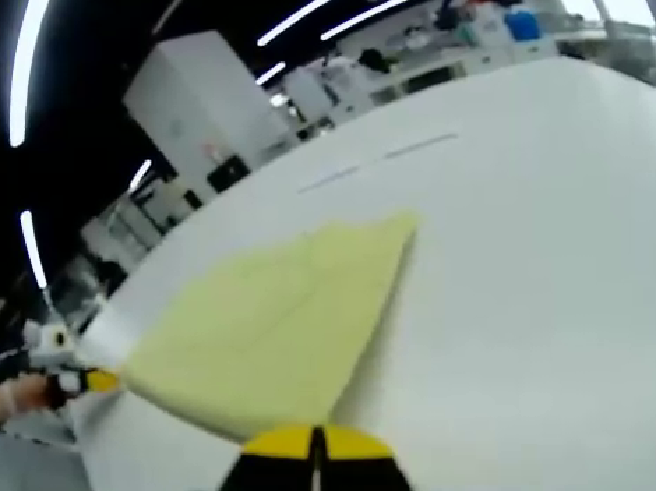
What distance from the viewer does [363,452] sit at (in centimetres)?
7.8

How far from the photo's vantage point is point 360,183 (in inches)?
16.02

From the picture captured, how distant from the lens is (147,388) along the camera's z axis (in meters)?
0.243

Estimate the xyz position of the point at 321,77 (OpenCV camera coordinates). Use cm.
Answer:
(-3.3, -148.8, 227.2)

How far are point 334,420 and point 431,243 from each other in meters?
0.145

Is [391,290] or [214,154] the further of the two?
[214,154]

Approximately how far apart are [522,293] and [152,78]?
3.455 m

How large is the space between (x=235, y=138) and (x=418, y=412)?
2912mm

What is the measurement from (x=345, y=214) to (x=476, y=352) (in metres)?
0.245

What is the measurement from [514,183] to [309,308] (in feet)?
0.671

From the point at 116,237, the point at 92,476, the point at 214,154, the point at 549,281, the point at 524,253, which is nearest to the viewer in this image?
the point at 549,281

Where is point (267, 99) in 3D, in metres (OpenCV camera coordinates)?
(-0.680, -1.749, 3.113)

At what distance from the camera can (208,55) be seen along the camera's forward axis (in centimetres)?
254.9

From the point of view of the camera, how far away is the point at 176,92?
7.862ft

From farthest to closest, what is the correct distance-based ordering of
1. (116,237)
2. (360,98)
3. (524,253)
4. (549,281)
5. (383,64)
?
1. (116,237)
2. (383,64)
3. (360,98)
4. (524,253)
5. (549,281)

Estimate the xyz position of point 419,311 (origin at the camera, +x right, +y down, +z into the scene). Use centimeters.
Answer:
(5.6, 3.9, 16.8)

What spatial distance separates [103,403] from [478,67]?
2.540m

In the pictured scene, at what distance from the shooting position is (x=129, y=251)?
5.086m

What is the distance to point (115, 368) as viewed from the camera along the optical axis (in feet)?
1.302

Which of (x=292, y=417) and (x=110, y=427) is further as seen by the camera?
(x=110, y=427)

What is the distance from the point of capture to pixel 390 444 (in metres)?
0.109

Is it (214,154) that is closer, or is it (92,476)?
(92,476)

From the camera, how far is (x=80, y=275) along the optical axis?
4268mm
